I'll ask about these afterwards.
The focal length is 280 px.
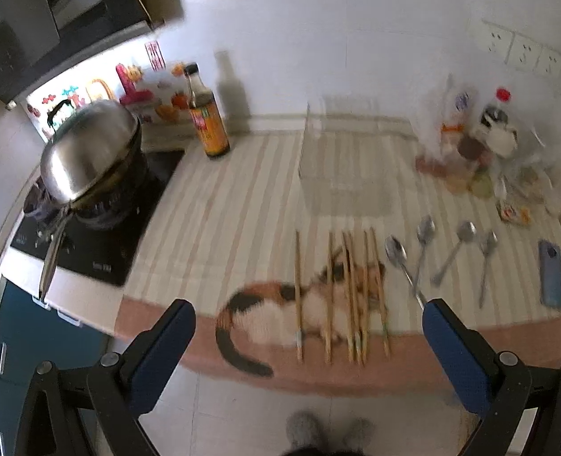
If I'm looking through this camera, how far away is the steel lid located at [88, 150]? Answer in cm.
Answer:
About 43 centimeters
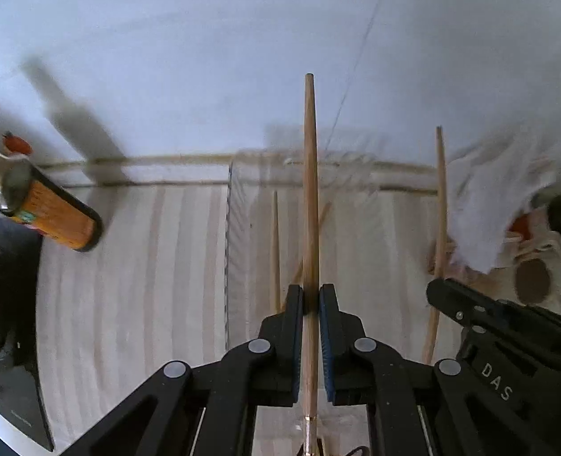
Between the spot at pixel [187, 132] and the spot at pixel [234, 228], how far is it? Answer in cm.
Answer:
About 13 centimeters
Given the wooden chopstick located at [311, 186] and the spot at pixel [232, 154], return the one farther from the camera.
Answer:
The spot at pixel [232, 154]
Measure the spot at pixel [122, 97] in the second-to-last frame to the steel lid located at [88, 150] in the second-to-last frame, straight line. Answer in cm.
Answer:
About 29 centimeters
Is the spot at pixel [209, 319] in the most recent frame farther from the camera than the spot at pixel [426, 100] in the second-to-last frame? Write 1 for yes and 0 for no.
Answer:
0
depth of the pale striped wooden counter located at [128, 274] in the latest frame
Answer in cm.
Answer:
About 31 centimeters
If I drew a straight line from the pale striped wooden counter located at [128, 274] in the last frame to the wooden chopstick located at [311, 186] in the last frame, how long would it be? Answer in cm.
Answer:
About 28 centimeters
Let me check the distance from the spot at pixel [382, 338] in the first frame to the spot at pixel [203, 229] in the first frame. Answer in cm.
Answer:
About 38 centimeters
